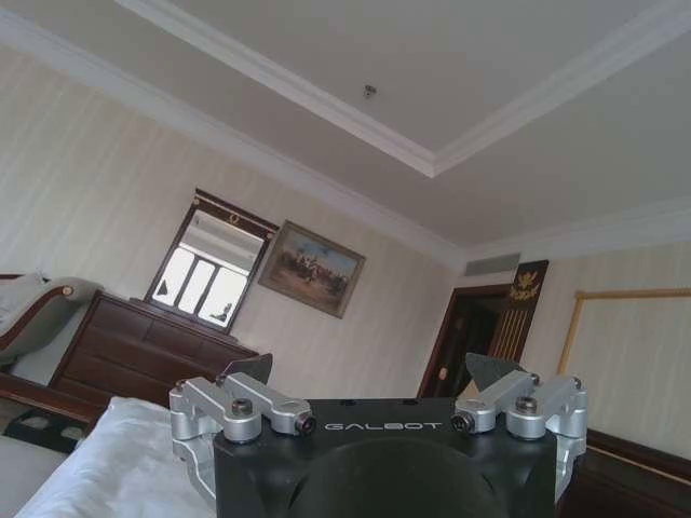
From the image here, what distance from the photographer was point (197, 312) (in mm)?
3356

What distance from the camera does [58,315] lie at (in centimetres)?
274.9

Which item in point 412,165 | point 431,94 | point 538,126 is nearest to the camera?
point 538,126

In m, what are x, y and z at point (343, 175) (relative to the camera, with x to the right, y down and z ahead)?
(-0.031, -0.763, 3.613)

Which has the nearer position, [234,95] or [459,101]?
[459,101]

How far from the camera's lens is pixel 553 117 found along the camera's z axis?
82.55 inches

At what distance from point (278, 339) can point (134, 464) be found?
254.6 cm

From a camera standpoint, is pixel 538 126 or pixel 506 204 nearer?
pixel 538 126

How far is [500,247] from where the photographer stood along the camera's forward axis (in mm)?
3682

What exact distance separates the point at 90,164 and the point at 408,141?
2422 millimetres

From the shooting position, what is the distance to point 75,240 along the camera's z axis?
10.392 feet

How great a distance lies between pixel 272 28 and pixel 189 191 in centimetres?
156.7

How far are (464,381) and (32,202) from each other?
148.36 inches

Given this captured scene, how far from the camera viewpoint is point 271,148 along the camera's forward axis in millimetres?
3617

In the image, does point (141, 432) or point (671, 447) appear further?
point (671, 447)

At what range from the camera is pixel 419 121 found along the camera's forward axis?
8.939 ft

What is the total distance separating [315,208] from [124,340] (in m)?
1.853

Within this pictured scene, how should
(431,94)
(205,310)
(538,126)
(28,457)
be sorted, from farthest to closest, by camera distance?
(205,310)
(431,94)
(538,126)
(28,457)

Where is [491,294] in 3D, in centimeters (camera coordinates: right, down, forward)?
(119.8, 23.9, 353.8)

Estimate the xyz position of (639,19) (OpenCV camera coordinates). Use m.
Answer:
(1.115, -0.938, 1.615)

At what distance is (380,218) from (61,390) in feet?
9.066

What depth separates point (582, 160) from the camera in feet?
7.627

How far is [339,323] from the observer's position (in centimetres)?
377.1
